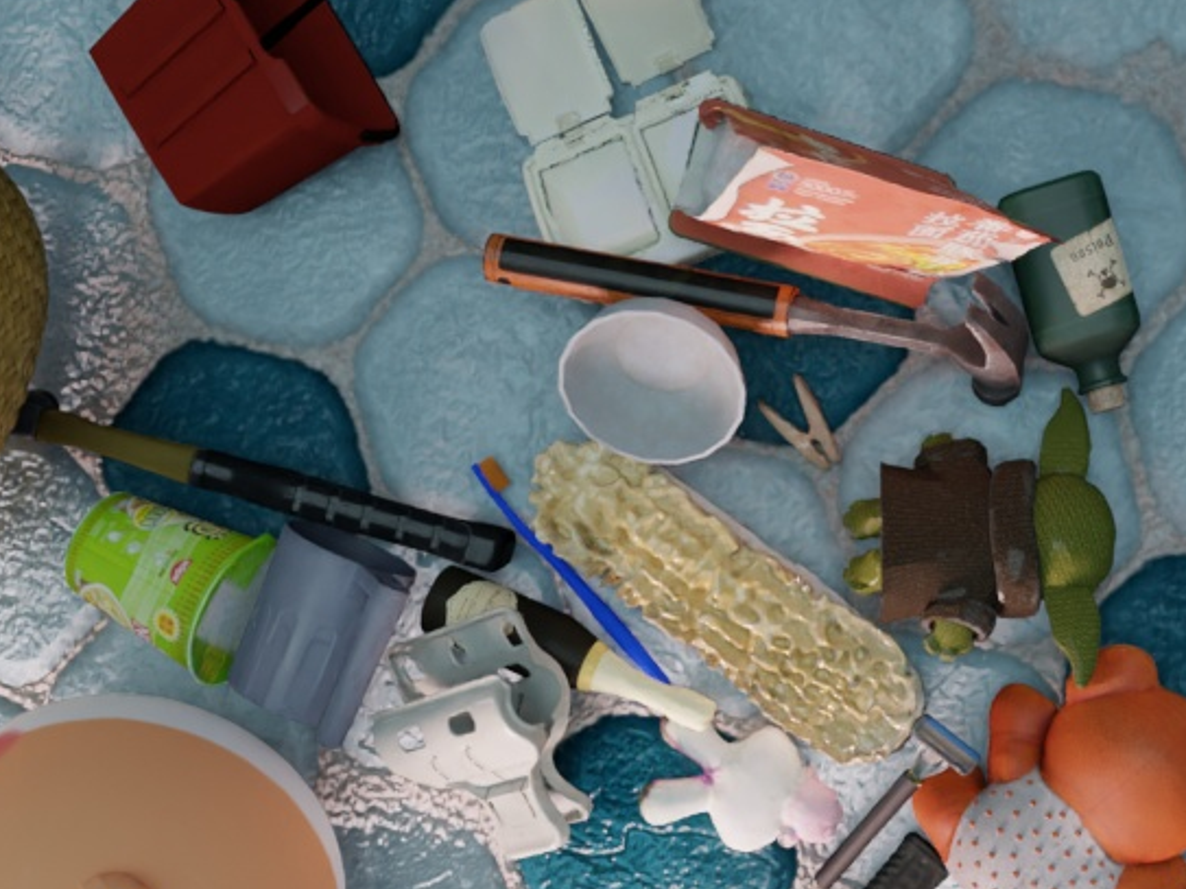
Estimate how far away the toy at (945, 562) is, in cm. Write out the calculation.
Edges: (1071, 388), (1073, 681)
Actual size across the view ≈ 16.8 cm
Apparent size = sqrt((1073 - 1071)^2 + (681 - 388)^2) = 293 px
Focal length ≈ 2000 px
Distance from the camera = focal length * actual size / apparent size = 2000 * 16.8 / 293 = 114.7 cm
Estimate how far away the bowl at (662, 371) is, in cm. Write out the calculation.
Edges: (556, 382), (745, 382)
Actual size across the view ≈ 10.7 cm
Apparent size = 745 - 556 = 189 px
Distance from the camera = focal length * actual size / apparent size = 2000 * 10.7 / 189 = 113.2 cm
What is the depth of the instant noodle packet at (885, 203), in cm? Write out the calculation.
Edges: (698, 128), (1053, 241)
Actual size across the view ≈ 19.6 cm
Apparent size = sqrt((1053 - 698)^2 + (241 - 128)^2) = 373 px
Distance from the camera = focal length * actual size / apparent size = 2000 * 19.6 / 373 = 105.1 cm
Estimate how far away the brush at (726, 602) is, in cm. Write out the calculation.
Edges: (541, 451), (907, 738)
Actual size across the view ≈ 27.4 cm
Apparent size = sqrt((907 - 541)^2 + (738 - 451)^2) = 465 px
Distance from the camera = focal length * actual size / apparent size = 2000 * 27.4 / 465 = 117.8 cm
